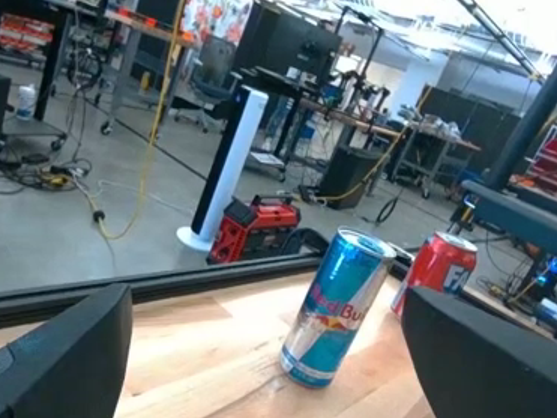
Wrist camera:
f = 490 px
Q1. Determine whether point x=431, y=358 or point x=198, y=116 is closer to the camera.
a: point x=198, y=116 b: point x=431, y=358
A1. b: point x=431, y=358

Q2. Point x=440, y=87 closer than 3 metres to the lens?
a: No b: Yes
A2. a: No

Q3. How much extra depth does point x=243, y=208 have over point x=137, y=299?
a: 1.2 metres b: 2.0 metres
A3. b: 2.0 metres

Q4. is point x=520, y=205 more distant from the lens than point x=326, y=212
a: No b: Yes
A4. a: No

Q5. Please compute the straight-line distance between point x=137, y=299 and point x=243, y=208.
a: 1.0 metres b: 2.0 metres
A5. b: 2.0 metres

